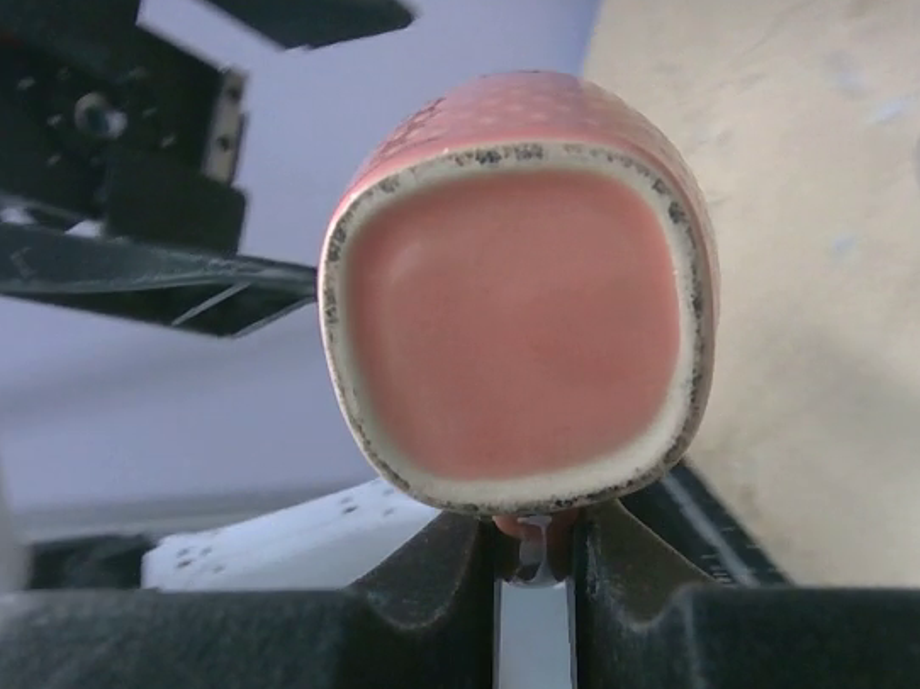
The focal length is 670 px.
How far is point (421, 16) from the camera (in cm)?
55.2
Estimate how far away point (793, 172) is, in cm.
39.4
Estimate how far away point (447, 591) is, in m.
0.074
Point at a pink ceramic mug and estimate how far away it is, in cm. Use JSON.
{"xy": [520, 267], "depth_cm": 7.6}
